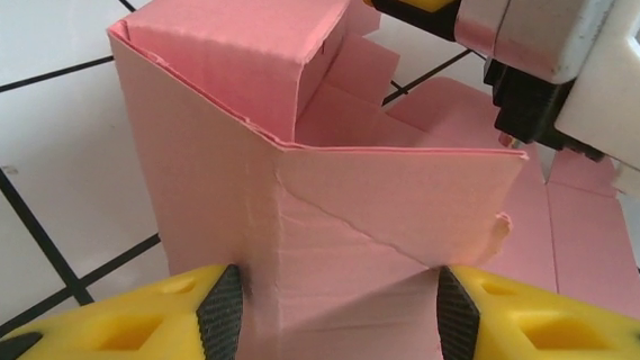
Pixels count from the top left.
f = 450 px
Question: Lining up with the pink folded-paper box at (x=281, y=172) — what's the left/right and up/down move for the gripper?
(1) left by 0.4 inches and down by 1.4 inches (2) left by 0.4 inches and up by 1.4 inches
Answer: 2

